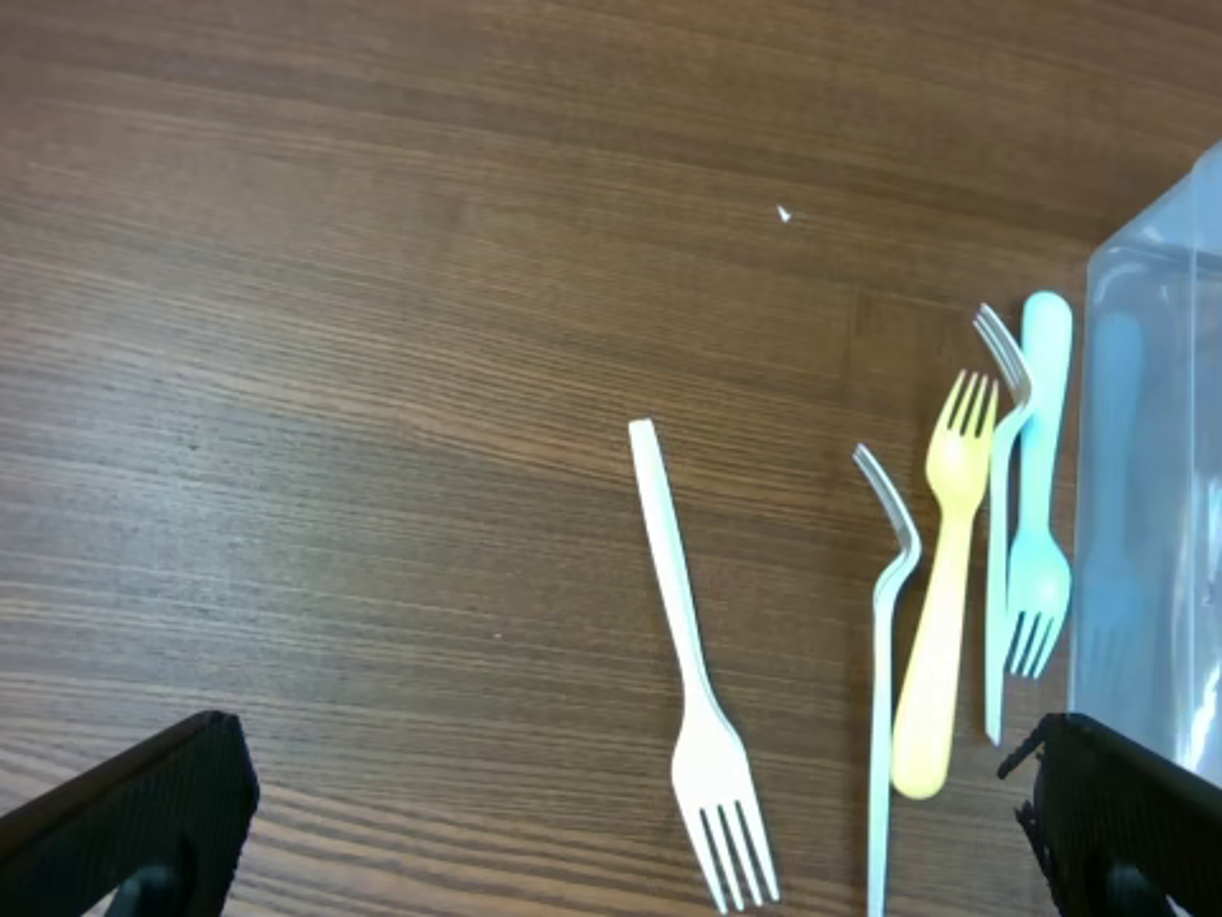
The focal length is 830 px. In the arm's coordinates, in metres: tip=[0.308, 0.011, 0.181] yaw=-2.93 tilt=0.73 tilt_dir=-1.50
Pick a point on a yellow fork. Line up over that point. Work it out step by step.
Yellow fork: pixel (961, 444)
Going straight down, the gripper lands at: (567, 709)
Error right in the image: about 0.150 m
Error up in the image: about 0.101 m
Image right, in the arm's axes = (cos(yaw), sin(yaw)) = (cos(-2.93), sin(-2.93)) = (-0.978, -0.210)
Image up, in the arm's axes = (-sin(yaw), cos(yaw)) = (0.210, -0.978)
Move = error right * image right + error up * image up = 0.150 * (-0.978, -0.210) + 0.101 * (0.210, -0.978) = (-0.125, -0.130) m
New position = tip + move = (0.308, 0.011) + (-0.125, -0.130) = (0.183, -0.119) m
Distance to move = sqrt((-0.125)^2 + (-0.130)^2) = 0.180 m
Lined up to begin with (within 0.02 m)? 0.180 >= 0.02, so no
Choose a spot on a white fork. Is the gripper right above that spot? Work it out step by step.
White fork: pixel (711, 778)
Going straight down, the gripper lands at: (567, 709)
Error right in the image: about 0.050 m
Error up in the image: about -0.022 m
Image right, in the arm's axes = (cos(yaw), sin(yaw)) = (cos(-2.93), sin(-2.93)) = (-0.978, -0.210)
Image up, in the arm's axes = (-sin(yaw), cos(yaw)) = (0.210, -0.978)
Move = error right * image right + error up * image up = 0.050 * (-0.978, -0.210) + (-0.022) * (0.210, -0.978) = (-0.054, 0.011) m
New position = tip + move = (0.308, 0.011) + (-0.054, 0.011) = (0.254, 0.022) m
Distance to move = sqrt((-0.054)^2 + 0.011^2) = 0.055 m
Lined up (within 0.02 m)? 0.055 >= 0.02, so no
